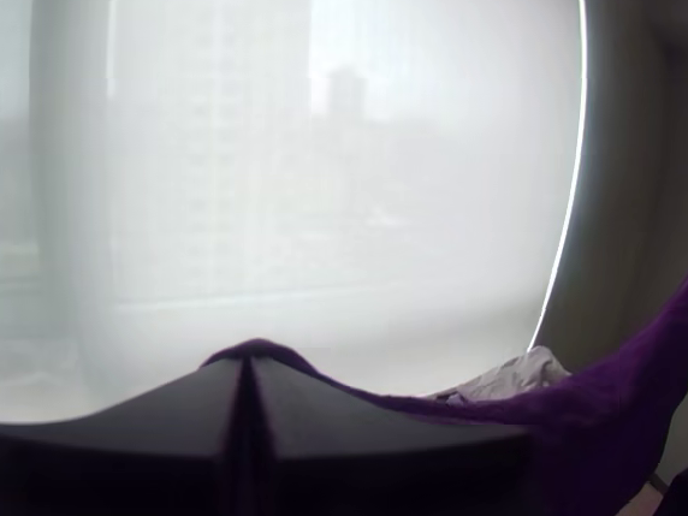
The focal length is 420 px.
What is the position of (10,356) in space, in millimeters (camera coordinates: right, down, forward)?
(-616, 195, 580)

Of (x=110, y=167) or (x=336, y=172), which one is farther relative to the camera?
(x=336, y=172)

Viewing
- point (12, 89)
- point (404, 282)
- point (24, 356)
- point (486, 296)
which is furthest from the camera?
point (486, 296)

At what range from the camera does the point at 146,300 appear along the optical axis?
0.681m

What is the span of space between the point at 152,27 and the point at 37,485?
0.695m

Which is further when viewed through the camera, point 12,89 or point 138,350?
point 138,350

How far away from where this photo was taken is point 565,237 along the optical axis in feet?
4.034

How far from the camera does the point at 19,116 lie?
47.9 centimetres

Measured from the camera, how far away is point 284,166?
723 mm

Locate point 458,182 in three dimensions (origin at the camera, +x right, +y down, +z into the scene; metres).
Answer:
(0.270, -0.170, 0.924)

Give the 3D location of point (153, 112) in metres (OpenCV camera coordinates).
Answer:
(-0.297, -0.238, 0.586)

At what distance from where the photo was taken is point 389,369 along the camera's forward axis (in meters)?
1.022

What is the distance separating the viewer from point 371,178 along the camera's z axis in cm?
81.3

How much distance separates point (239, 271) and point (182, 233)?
131 millimetres

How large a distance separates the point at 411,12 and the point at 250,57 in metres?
0.361

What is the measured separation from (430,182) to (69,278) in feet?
2.446

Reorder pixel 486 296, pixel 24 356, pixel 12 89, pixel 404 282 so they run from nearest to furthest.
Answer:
1. pixel 12 89
2. pixel 24 356
3. pixel 404 282
4. pixel 486 296

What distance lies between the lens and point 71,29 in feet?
1.560

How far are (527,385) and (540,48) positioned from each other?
0.840 meters

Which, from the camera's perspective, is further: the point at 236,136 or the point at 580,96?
the point at 580,96

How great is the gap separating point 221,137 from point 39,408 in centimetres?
66.1

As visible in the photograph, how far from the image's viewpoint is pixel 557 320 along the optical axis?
138.1 cm

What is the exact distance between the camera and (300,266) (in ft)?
2.635
